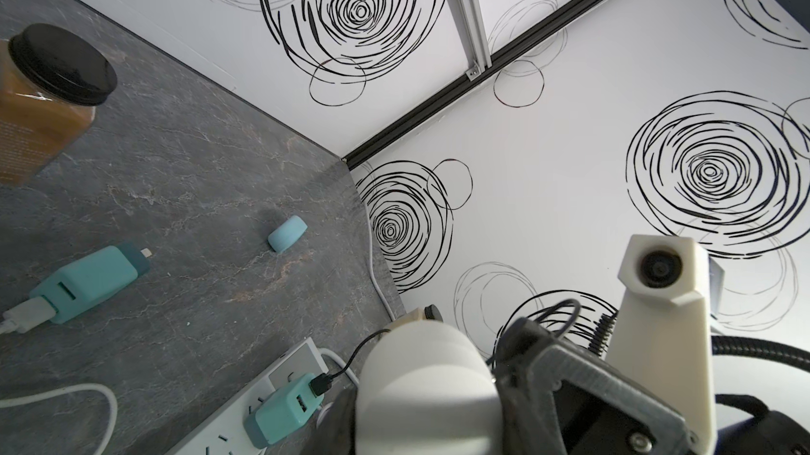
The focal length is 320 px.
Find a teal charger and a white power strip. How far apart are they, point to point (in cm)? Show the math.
Teal charger: at (284, 412), depth ≈ 24.6 cm
White power strip: at (217, 449), depth ≈ 23.0 cm
Offset across the image ≈ 4.4 cm
Depth offset = 24.6 - 23.0 = 1.6 cm
Distance = √(offset across the image² + depth offset²) = √(4.4² + 1.6²) = 4.7 cm
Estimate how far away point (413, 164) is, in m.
0.842
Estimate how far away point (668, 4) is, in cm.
71.7
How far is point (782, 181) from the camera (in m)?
0.600
